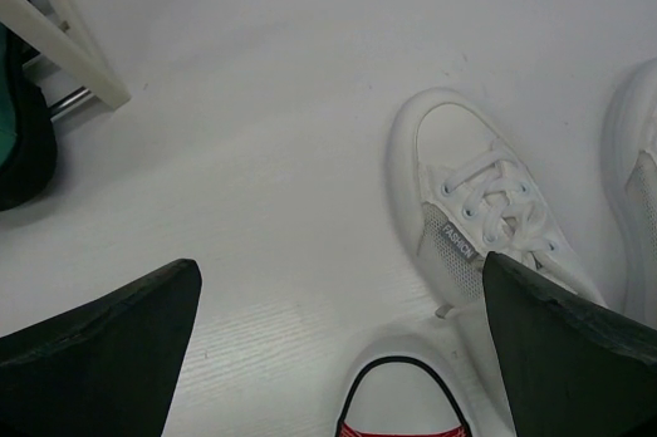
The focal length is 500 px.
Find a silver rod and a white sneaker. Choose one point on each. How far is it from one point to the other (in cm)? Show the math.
Silver rod: pixel (82, 94), depth ≈ 37.5 cm
White sneaker: pixel (467, 201), depth ≈ 28.1 cm
Difference across the image ≈ 28.4 cm
Depth difference = 37.5 - 28.1 = 9.4 cm
Straight-line distance = √(difference across the image² + depth difference²) = √(28.4² + 9.4²) = 29.9 cm
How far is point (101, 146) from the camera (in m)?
0.388
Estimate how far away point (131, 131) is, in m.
0.389
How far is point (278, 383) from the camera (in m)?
0.327
